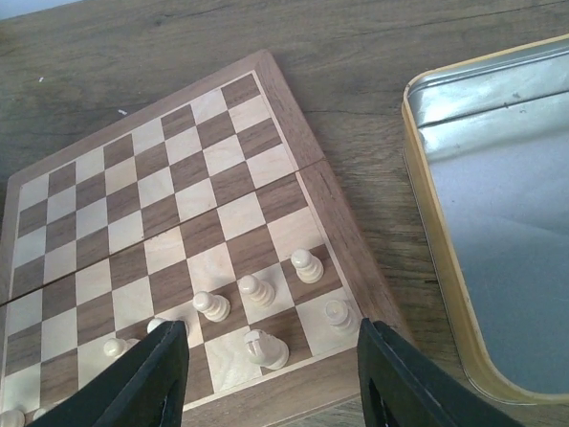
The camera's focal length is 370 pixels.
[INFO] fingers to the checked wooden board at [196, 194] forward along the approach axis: 18.9 cm
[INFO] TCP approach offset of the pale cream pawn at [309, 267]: 10.6 cm
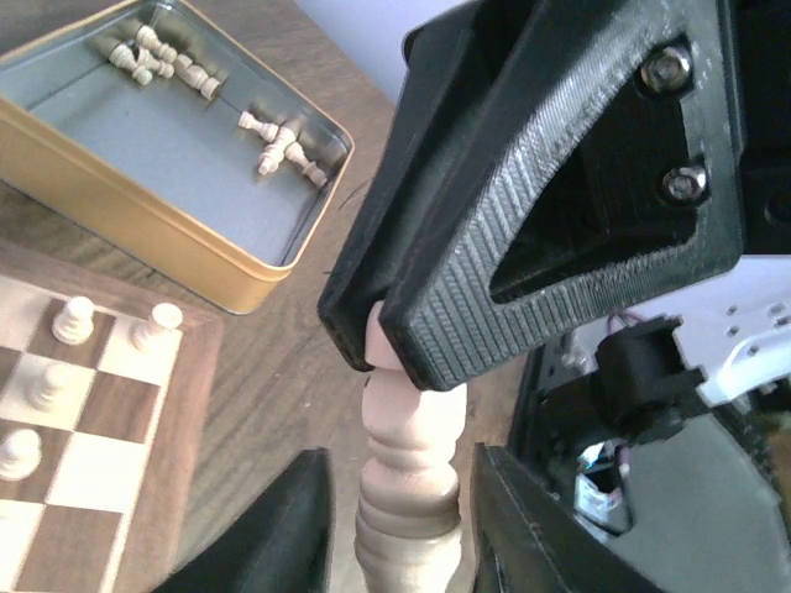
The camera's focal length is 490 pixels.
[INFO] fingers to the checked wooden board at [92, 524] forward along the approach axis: 7.1 cm
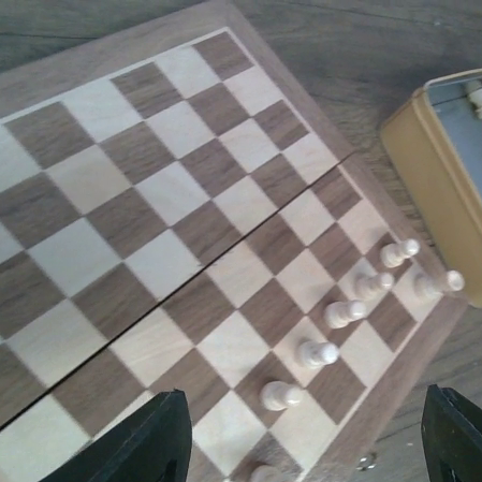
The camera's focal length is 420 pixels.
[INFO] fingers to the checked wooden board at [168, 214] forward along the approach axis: 14.9 cm
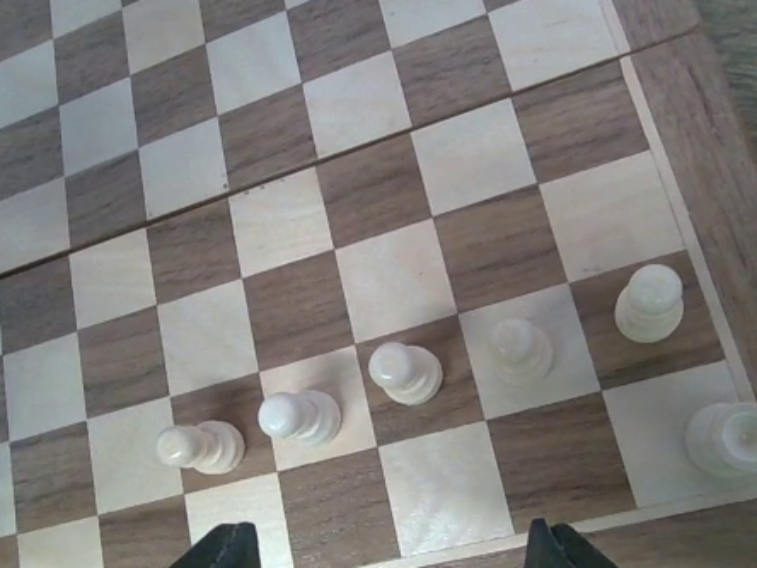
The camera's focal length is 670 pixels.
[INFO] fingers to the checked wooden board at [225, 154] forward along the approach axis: 14.7 cm
